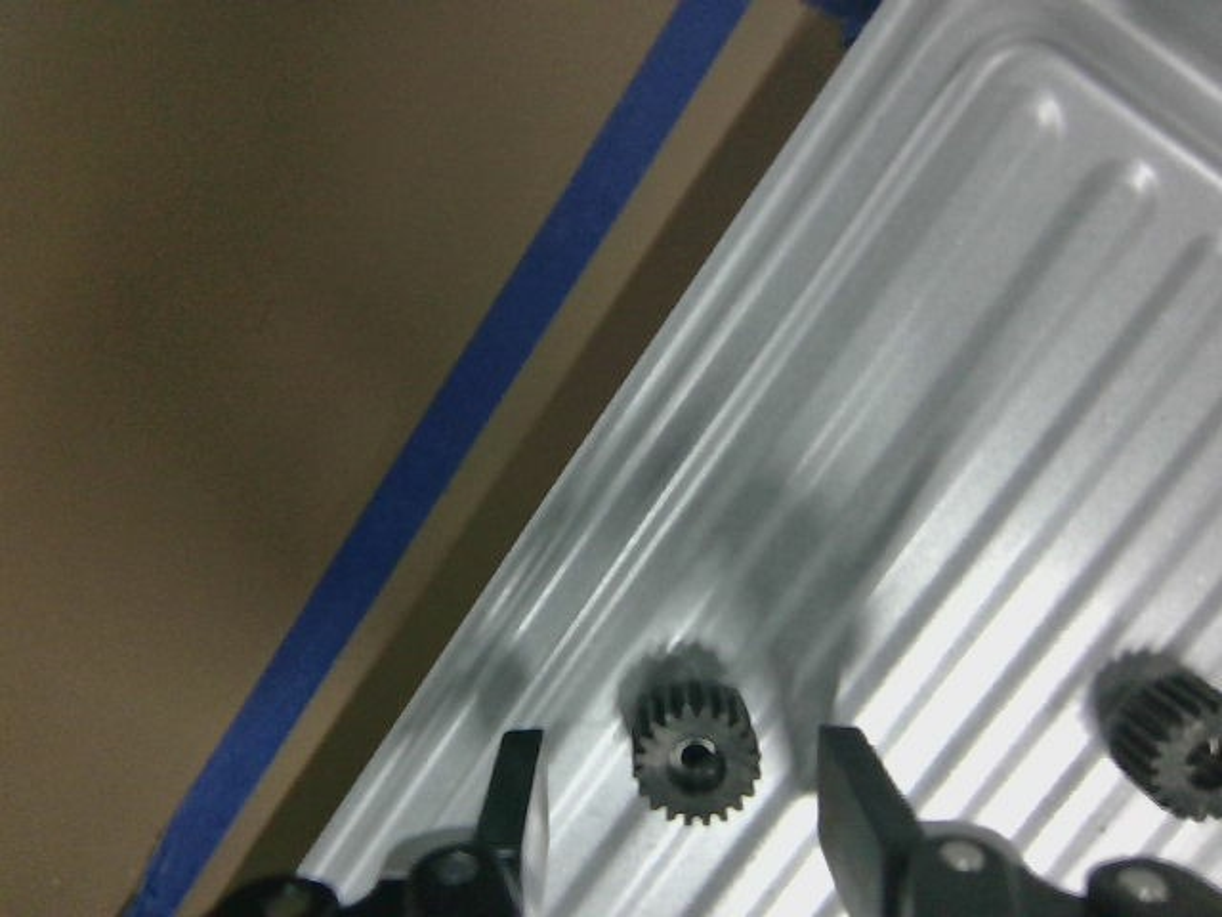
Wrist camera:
50 mm wide hole, the bearing gear located at [694, 736] pass or not -> yes
Please report the distance between the lens and the bearing gear located at [694, 736]. -> Maybe 146 mm.
